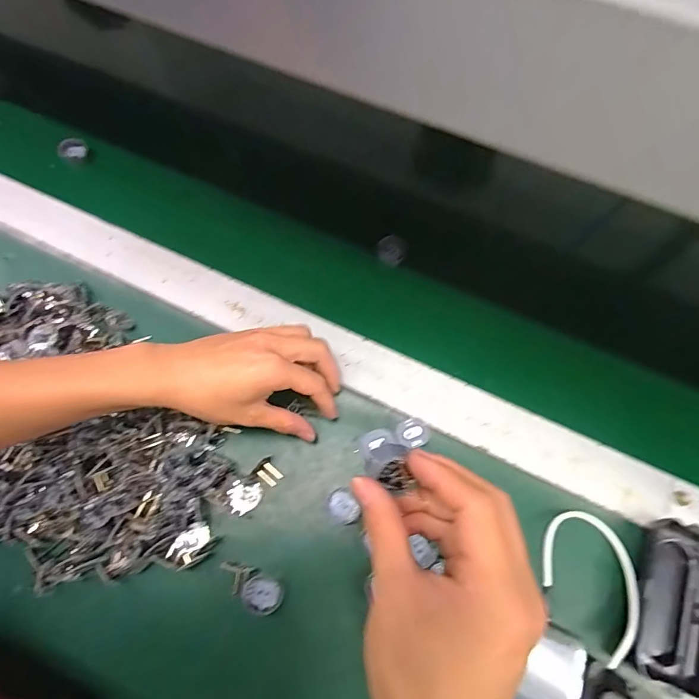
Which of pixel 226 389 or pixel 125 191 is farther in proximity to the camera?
pixel 125 191

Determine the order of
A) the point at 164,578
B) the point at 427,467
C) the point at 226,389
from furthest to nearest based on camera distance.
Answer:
the point at 164,578, the point at 226,389, the point at 427,467

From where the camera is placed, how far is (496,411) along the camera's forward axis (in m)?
0.381

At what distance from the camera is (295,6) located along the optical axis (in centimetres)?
15.5

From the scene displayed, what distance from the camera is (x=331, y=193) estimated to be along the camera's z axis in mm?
1068

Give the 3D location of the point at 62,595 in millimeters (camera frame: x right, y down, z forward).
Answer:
(-224, 192, 332)

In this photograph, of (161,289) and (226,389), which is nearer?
(226,389)

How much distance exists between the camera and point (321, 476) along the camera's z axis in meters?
0.362

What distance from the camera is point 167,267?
0.429 m

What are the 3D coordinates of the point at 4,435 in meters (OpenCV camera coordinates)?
(-0.233, 0.058, 0.288)

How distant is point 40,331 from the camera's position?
389 millimetres

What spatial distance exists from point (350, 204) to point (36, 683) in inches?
39.07

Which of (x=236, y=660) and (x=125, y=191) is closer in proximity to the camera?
(x=236, y=660)

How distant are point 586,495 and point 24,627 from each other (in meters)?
0.454

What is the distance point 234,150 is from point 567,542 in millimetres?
1107

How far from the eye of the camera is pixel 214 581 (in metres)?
0.336

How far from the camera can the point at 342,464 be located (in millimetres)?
364

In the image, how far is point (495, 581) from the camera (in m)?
0.171

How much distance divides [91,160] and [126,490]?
383 mm

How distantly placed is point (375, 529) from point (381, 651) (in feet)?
0.159

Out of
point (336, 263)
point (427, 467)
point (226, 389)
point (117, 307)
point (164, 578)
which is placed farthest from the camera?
point (336, 263)

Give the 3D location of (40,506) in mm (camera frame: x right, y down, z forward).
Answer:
(-239, 121, 329)

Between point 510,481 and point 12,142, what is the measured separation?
2.126 ft
